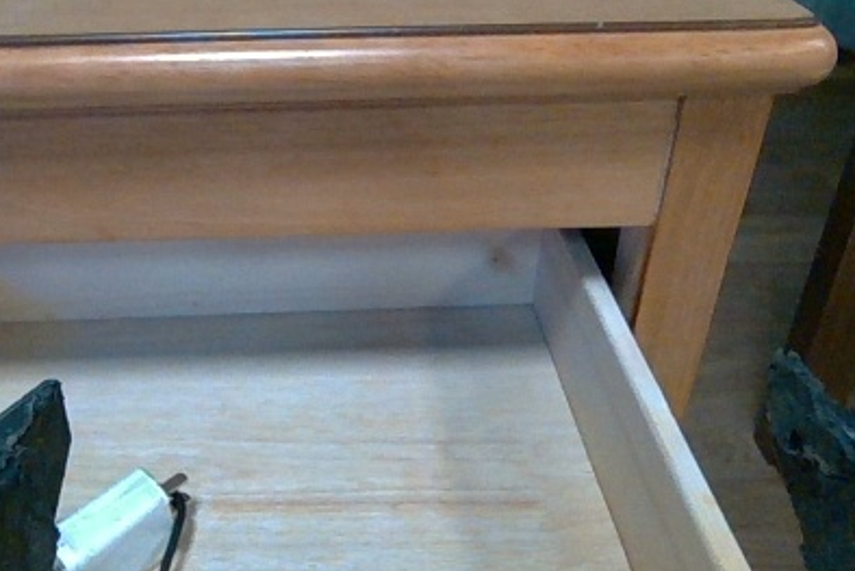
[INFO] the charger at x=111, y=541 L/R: left
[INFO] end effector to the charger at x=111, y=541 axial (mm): 136
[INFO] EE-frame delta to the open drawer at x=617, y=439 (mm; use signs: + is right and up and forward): [105, -184, 179]
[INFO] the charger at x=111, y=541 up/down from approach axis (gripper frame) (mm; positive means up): -193
